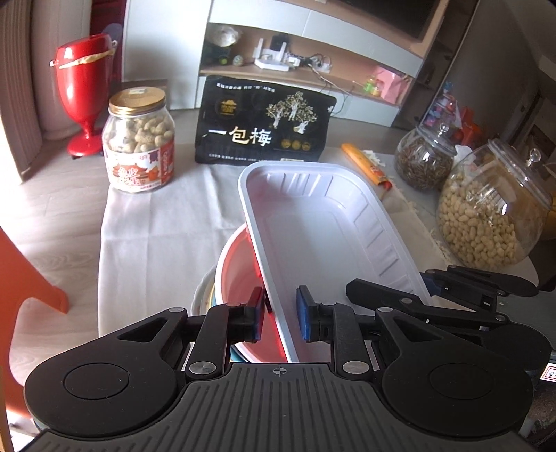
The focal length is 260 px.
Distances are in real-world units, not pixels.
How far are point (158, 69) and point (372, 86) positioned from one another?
1.640m

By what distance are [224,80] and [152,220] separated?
9.58 inches

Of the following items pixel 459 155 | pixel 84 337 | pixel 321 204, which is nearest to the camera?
pixel 321 204

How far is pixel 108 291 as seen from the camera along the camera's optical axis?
257 mm

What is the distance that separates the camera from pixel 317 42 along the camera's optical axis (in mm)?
1591

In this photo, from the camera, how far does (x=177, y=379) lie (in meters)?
0.055

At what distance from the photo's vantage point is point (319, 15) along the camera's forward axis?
1.169m

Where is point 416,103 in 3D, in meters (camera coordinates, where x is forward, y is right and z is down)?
(2.074, 1.355, -1.234)

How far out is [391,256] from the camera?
0.181 metres

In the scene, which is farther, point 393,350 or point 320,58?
point 320,58

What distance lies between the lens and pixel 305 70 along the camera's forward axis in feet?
5.647

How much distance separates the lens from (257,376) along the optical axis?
0.187 ft

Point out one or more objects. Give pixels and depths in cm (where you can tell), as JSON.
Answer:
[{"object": "white tray", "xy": [323, 229], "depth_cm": 20.6}, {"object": "black snack bag", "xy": [264, 121], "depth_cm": 42.8}, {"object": "pink bowl", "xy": [240, 274]}, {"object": "worktop", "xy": [155, 222], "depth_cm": 34.3}, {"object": "red bin", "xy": [84, 100], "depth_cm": 73.8}, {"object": "peanut jar", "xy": [137, 139], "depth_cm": 31.1}]

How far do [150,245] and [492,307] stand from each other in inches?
14.57

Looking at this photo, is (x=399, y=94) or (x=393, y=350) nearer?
(x=393, y=350)

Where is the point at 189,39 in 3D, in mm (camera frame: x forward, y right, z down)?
(1060, -477, -1018)

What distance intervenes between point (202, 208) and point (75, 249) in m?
0.627

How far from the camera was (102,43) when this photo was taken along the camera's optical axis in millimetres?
634
